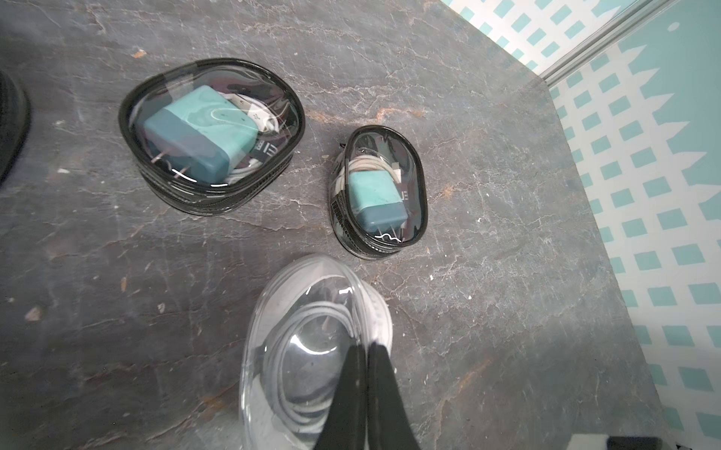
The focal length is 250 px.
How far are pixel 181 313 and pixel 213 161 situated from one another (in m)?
0.083

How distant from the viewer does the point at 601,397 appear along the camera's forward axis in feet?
1.067

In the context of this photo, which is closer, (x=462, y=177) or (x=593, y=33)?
(x=462, y=177)

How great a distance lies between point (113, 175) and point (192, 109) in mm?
59

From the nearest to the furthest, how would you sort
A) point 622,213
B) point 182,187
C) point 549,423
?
point 182,187 → point 549,423 → point 622,213

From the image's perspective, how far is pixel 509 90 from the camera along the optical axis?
1.605 ft

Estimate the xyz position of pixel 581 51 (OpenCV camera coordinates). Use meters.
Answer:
(0.512, -0.367, 0.589)

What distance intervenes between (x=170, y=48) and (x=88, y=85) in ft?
0.192

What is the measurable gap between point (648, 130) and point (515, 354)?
546 millimetres

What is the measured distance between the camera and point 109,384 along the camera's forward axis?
0.121m

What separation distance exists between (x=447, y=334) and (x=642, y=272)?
50.9 cm

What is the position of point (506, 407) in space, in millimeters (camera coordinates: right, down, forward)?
(137, 169, 240)

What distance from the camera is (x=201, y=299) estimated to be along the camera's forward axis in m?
0.149

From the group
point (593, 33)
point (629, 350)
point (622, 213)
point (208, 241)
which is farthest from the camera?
point (593, 33)

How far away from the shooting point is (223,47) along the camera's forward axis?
8.17 inches

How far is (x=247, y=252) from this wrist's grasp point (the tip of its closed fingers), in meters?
0.112

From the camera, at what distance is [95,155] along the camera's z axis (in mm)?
145

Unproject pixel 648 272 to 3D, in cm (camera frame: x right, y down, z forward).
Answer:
(52.8, 9.4, 46.7)

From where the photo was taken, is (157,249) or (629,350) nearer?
(157,249)

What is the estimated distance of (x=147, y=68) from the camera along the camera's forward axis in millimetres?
173

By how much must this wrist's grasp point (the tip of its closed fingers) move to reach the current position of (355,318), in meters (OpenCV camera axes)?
(-0.004, -0.010, 0.015)

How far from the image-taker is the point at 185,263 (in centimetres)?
15.0

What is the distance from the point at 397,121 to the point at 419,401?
0.257 meters

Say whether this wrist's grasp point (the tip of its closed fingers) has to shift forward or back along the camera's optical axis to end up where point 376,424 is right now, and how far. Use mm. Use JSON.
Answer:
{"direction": "back", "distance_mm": 34}

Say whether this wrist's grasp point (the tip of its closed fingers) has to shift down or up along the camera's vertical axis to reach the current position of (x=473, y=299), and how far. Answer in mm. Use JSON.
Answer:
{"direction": "down", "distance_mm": 29}

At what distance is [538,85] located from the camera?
0.591 m

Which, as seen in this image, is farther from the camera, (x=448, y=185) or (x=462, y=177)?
(x=462, y=177)
